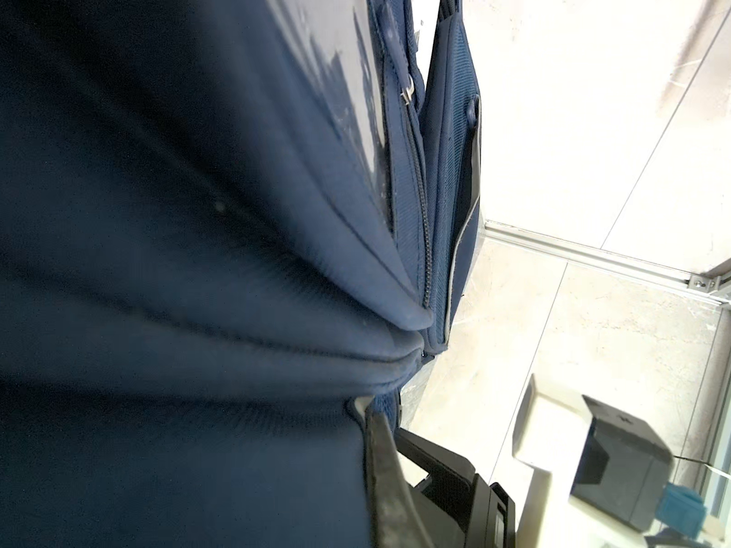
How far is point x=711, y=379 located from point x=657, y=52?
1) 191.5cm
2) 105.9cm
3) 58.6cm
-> 3
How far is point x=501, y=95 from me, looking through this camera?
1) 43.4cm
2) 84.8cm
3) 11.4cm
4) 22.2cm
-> 1
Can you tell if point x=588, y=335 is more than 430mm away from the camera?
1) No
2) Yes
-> 2
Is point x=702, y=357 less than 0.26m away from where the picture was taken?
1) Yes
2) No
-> 2
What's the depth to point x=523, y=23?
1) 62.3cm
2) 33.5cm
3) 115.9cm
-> 2
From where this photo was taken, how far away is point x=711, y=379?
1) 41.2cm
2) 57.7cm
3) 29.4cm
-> 2
